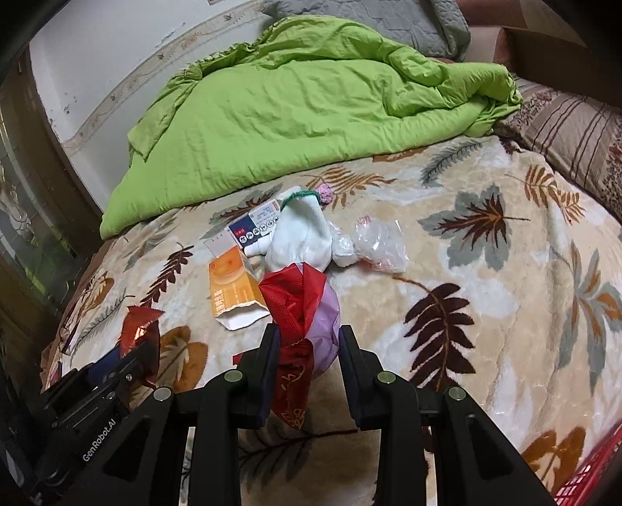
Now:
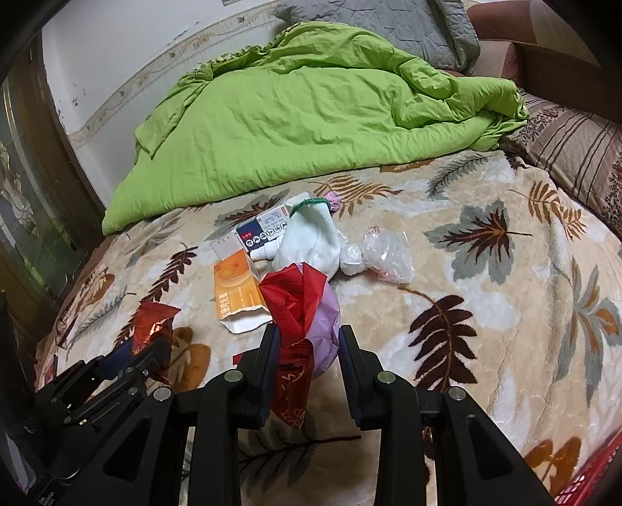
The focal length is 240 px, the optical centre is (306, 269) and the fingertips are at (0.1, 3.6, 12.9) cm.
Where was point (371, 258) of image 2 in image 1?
[363, 248]
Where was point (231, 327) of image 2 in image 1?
[227, 323]
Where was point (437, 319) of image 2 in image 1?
[433, 308]
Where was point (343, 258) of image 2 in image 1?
[334, 249]
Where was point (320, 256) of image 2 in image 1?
[312, 248]
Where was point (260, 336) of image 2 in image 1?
[258, 334]
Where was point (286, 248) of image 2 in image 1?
[278, 242]
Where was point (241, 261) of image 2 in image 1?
[235, 258]
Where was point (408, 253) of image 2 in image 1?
[402, 242]
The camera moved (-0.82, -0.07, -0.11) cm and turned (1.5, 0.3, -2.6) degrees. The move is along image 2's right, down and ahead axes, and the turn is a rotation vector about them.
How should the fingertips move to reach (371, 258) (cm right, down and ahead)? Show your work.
In image 1: (363, 248)
Lens distortion: small
With the camera's turn undone = (363, 248) rotated by (-1.5, -0.3, 2.6) degrees = (362, 257)
Disparity in x = 362 − 371 = -9 px, too small to triangulate
Depth by eye ≈ 20.8 cm
Right of the camera ≈ 5.8 cm
Down from the camera ≈ -1.0 cm
Offset = (right, down, depth) − fingertips = (5.8, -1.0, 20.8) − (0.1, 3.6, 12.9) = (5.7, -4.6, 7.9) cm
Between the fingers? no
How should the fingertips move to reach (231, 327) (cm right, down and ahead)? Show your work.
In image 1: (227, 323)
Lens distortion: small
With the camera's turn undone = (227, 323) rotated by (-1.5, -0.3, 2.6) degrees = (223, 326)
Disparity in x = 223 − 231 = -8 px, too small to triangulate
Depth by eye ≈ 22.4 cm
Right of the camera ≈ -7.5 cm
Down from the camera ≈ 5.7 cm
Offset = (right, down, depth) − fingertips = (-7.5, 5.7, 22.4) − (0.1, 3.6, 12.9) = (-7.6, 2.1, 9.5) cm
Between the fingers? no
